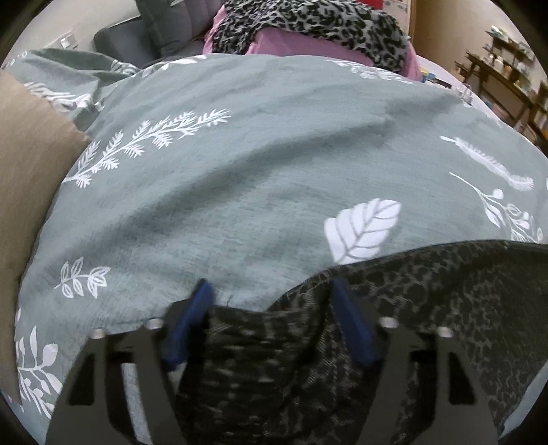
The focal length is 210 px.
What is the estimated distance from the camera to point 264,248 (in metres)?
0.130

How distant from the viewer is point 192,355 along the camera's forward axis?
8.4 centimetres

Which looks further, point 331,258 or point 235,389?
point 331,258

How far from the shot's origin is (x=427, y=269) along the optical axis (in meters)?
0.104

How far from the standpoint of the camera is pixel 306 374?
0.291 feet

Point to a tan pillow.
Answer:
(27, 164)

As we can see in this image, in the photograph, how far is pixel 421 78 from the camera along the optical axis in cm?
47.4

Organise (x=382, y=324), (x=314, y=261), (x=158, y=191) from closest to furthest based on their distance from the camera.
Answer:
(x=382, y=324)
(x=314, y=261)
(x=158, y=191)

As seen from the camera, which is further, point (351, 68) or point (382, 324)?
point (351, 68)

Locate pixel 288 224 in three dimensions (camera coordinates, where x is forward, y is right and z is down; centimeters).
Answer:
(13.7, 1.1, -0.1)

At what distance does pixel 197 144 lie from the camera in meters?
0.173

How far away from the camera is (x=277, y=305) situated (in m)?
0.109

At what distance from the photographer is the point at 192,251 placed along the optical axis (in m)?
0.129

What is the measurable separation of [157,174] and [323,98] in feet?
0.619

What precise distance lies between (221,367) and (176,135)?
20.7cm

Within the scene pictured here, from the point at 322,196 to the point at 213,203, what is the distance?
0.078m

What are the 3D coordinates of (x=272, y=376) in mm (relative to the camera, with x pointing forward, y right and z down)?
(80, 0, 70)

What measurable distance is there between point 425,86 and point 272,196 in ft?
1.069
